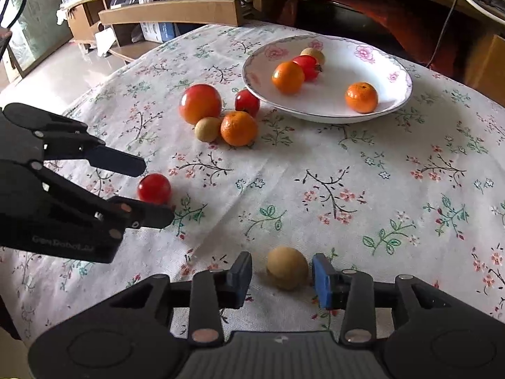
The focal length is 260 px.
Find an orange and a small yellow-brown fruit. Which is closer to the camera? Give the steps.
Orange: pixel (239, 128), depth: about 21.3 cm
Small yellow-brown fruit: pixel (287, 267), depth: about 13.7 cm
Compare the depths: 13.7 < 21.3
Closer: small yellow-brown fruit
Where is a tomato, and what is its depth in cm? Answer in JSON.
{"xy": [153, 190], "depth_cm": 18.4}
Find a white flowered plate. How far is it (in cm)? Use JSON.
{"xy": [351, 62], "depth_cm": 29.1}
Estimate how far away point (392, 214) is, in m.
0.185
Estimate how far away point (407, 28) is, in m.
0.346
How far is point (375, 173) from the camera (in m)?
0.207
